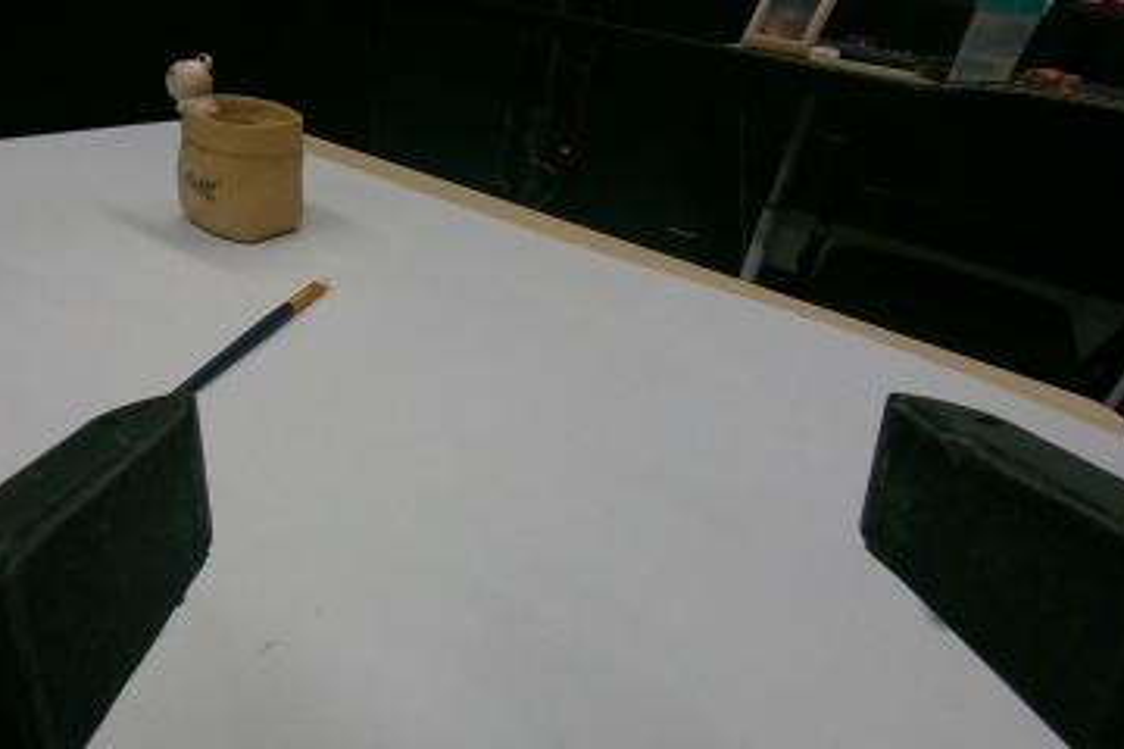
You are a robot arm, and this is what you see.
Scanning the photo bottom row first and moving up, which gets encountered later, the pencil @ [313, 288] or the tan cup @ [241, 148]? the tan cup
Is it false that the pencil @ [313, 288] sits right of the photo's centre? yes
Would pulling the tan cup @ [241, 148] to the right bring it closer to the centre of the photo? yes
